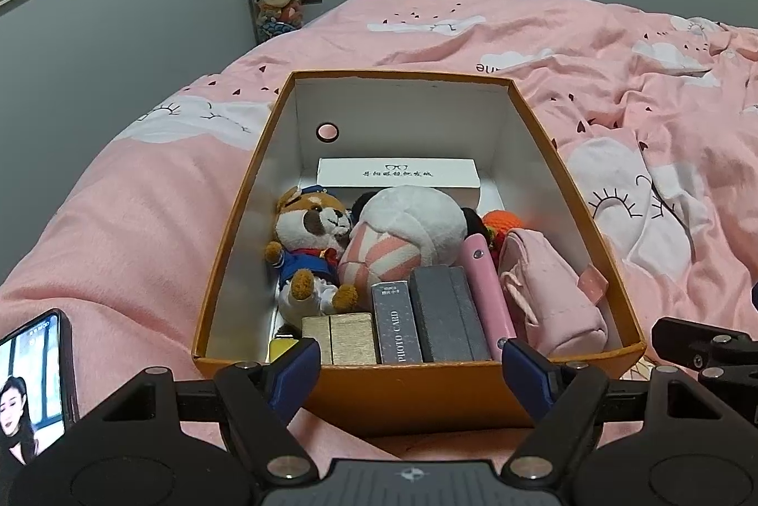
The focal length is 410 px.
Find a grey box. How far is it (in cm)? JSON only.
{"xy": [392, 309], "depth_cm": 25.6}
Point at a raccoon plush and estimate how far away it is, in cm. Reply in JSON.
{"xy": [313, 226], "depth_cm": 30.7}
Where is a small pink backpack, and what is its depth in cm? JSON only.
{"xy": [552, 306], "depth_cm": 22.3}
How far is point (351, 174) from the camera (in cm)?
39.5
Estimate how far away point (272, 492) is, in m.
0.053
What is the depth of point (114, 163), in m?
0.273
